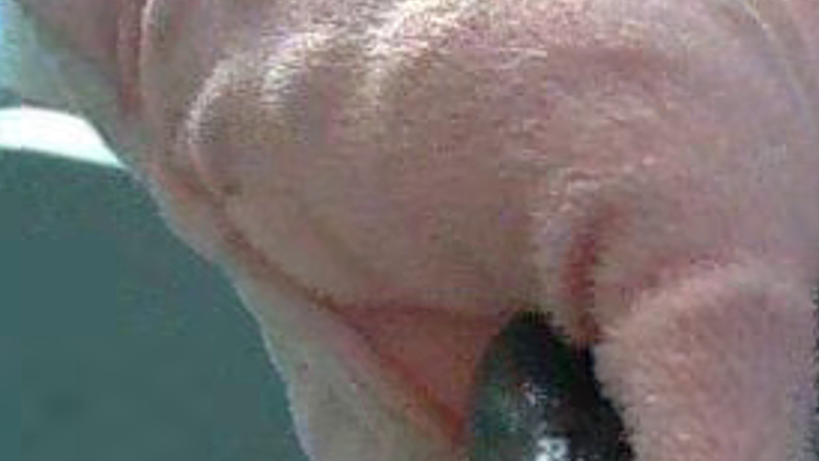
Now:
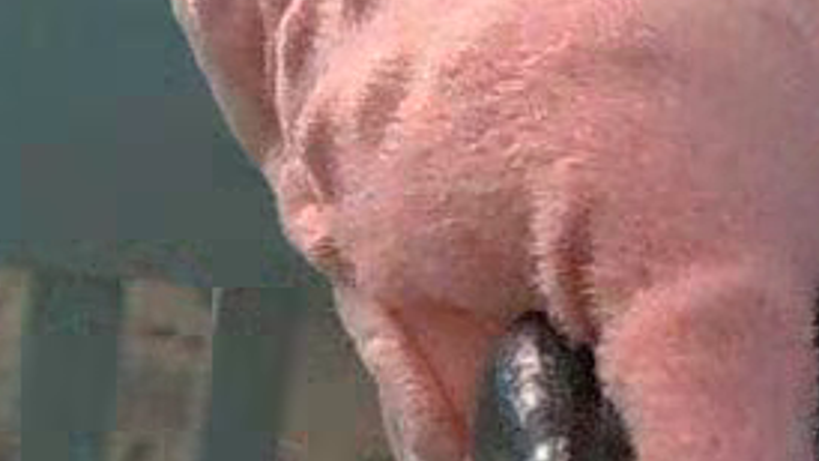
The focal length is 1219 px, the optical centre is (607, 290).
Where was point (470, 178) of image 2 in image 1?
moved
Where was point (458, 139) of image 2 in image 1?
moved
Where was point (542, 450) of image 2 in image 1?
on the gripper
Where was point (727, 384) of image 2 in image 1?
moved
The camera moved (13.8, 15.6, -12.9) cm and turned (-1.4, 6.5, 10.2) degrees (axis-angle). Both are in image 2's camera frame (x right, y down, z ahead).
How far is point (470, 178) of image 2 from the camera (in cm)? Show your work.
Same point in image 1: it moved, so can't triangulate
Estimated depth ≈ 8.6 cm
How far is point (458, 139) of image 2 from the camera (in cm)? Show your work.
Same point in image 1: it moved, so can't triangulate
Estimated depth ≈ 8.8 cm
